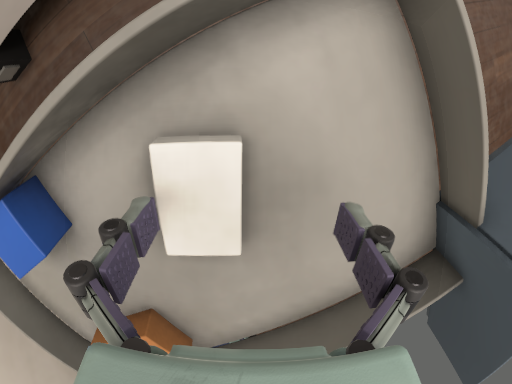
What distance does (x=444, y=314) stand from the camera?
257 millimetres

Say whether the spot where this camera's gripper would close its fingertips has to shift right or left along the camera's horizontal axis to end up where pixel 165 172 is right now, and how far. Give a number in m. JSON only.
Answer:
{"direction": "left", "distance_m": 0.054}

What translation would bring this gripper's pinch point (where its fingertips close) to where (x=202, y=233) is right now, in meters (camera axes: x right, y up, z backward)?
(-0.034, -0.017, -0.034)

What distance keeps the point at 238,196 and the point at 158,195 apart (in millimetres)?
55

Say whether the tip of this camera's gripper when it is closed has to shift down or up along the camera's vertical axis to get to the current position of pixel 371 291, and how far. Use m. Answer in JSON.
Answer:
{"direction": "down", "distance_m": 0.030}

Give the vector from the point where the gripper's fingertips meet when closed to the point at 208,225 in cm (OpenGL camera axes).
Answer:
(-2.9, -1.0, -3.2)

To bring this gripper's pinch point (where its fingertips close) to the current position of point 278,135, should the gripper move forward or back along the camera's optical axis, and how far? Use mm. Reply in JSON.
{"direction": "forward", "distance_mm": 29}

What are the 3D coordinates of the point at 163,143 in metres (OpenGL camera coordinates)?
(-0.058, 0.030, -0.143)

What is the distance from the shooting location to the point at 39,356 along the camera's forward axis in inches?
23.55

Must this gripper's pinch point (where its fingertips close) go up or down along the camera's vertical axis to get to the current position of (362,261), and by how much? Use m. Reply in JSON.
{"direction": "down", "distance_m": 0.019}

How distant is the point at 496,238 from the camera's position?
0.13 m

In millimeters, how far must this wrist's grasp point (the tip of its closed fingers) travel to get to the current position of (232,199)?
28

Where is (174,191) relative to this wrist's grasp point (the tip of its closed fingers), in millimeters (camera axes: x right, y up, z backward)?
(-49, 14, -18)

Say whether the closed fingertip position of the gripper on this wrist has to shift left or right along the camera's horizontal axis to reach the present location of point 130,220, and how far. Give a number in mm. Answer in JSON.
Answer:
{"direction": "left", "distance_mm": 56}

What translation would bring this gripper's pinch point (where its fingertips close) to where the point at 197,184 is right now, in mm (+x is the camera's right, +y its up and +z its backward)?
(-33, 19, -17)

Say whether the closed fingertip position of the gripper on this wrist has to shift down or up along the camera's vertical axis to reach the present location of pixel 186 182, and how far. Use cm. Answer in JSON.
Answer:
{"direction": "up", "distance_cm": 2.0}

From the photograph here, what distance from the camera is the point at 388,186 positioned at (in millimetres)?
195

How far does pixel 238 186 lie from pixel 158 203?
0.187 ft

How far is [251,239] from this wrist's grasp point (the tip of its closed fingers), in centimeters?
7.1

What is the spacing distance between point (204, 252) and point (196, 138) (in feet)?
0.28
